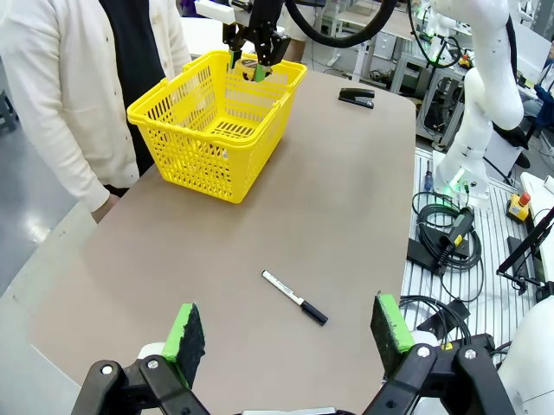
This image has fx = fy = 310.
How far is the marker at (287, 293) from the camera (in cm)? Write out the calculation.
True size ≈ 13.6 cm
Edge pixels: (262, 273), (325, 322)
Size in the image = √((325 − 262)² + (322 − 273)²) = 80 px
Distance = focal length × true size ÷ size in the image = 310 × 13.6 ÷ 80 = 52.7 cm
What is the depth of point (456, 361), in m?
0.08
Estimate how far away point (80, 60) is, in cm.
46.5
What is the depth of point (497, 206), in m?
0.91
